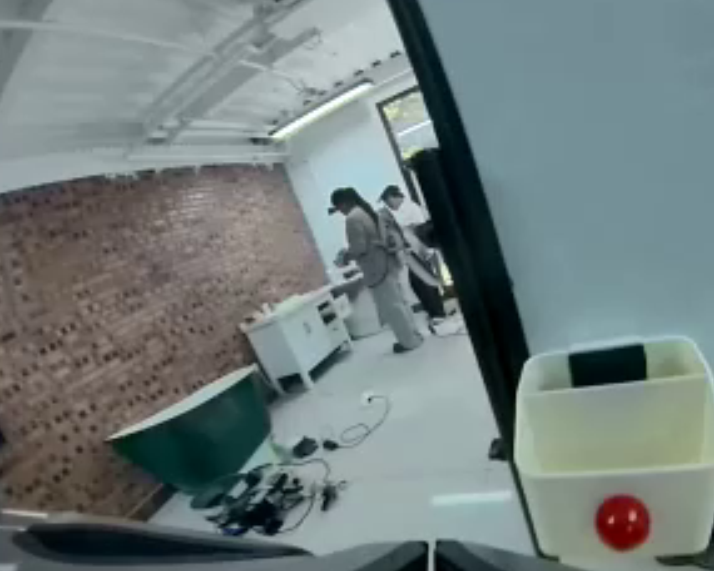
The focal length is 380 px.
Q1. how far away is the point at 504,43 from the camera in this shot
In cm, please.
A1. 22.0 centimetres

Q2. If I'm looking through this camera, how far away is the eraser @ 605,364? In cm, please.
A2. 21.4 centimetres

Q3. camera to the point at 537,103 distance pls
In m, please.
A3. 0.220 metres

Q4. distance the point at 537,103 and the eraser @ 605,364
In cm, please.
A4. 17.8 centimetres

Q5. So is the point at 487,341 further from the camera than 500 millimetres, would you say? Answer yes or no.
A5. No

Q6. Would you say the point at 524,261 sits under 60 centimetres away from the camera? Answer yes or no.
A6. Yes

